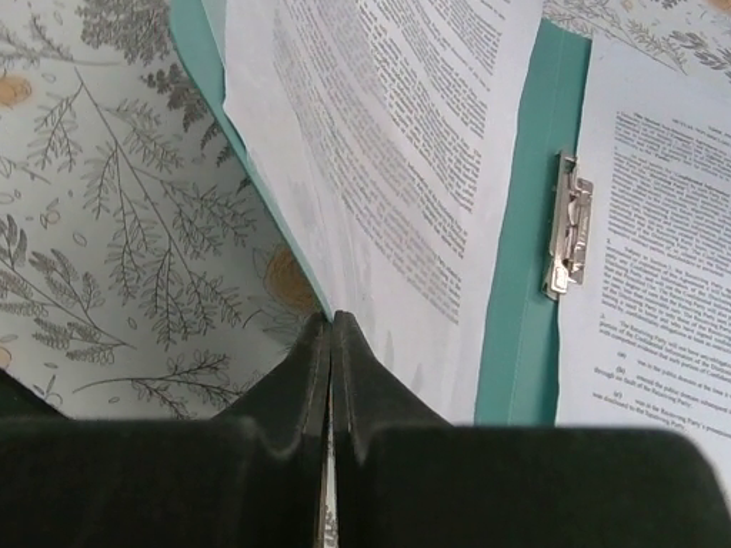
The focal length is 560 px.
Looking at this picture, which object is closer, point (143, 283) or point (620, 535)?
point (620, 535)

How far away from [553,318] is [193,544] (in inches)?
11.68

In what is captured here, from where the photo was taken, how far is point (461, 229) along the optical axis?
0.997 ft

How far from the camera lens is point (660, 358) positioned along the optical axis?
0.315 meters

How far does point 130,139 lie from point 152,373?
119 mm

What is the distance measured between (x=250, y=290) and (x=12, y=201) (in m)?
0.117

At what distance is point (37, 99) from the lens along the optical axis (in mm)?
267

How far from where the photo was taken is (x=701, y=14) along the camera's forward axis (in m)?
0.440

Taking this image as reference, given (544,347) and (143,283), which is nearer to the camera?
(143,283)

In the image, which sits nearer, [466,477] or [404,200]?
[466,477]

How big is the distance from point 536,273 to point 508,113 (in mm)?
103

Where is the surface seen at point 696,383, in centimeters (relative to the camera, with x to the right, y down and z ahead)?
(18.1, 6.0, 31.6)

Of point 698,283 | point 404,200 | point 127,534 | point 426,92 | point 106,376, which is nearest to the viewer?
point 127,534

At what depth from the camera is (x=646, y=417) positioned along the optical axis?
300 mm

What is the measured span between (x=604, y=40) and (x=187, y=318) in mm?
344

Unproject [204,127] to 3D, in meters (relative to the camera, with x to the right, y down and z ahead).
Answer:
(-0.084, -0.077, 0.287)

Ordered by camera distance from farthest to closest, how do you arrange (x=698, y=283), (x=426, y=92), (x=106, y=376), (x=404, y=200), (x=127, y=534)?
(x=698, y=283) > (x=426, y=92) > (x=404, y=200) > (x=106, y=376) > (x=127, y=534)

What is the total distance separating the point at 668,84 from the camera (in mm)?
399

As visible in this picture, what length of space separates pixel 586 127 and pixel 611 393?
16.8cm

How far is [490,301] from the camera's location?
0.973ft

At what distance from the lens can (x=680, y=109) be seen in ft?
1.291

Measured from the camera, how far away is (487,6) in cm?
35.6

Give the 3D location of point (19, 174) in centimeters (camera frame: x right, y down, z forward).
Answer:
(-16.3, -4.7, 25.2)
